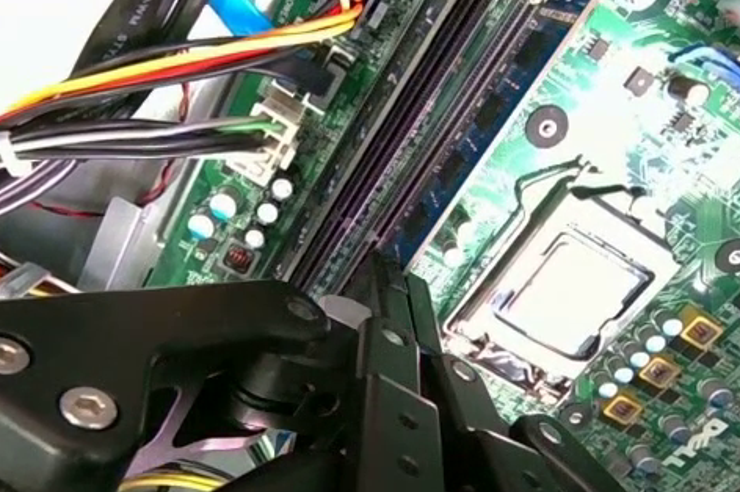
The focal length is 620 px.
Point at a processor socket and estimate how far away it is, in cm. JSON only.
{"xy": [582, 267], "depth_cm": 19.1}
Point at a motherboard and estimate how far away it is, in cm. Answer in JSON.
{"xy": [605, 177], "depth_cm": 18.1}
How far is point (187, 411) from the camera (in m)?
0.104
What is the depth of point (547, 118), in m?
0.174
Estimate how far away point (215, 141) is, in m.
0.144
